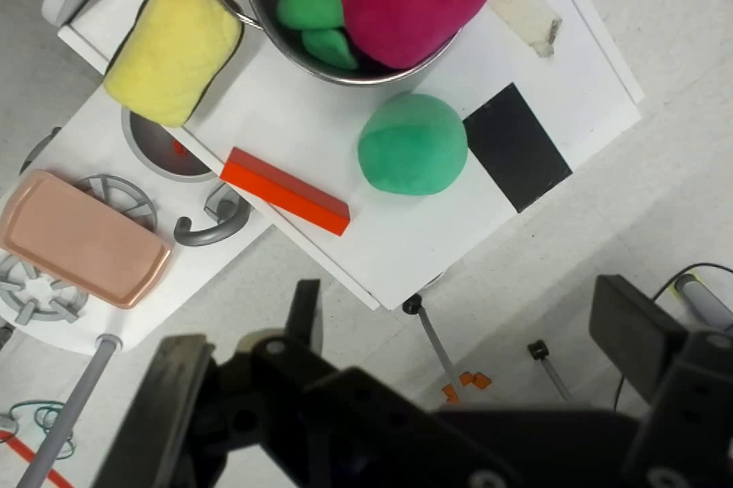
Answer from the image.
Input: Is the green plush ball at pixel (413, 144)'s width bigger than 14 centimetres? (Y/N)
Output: N.
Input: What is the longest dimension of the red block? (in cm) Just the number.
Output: 9
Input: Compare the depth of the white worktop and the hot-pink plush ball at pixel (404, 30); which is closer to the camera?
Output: hot-pink plush ball
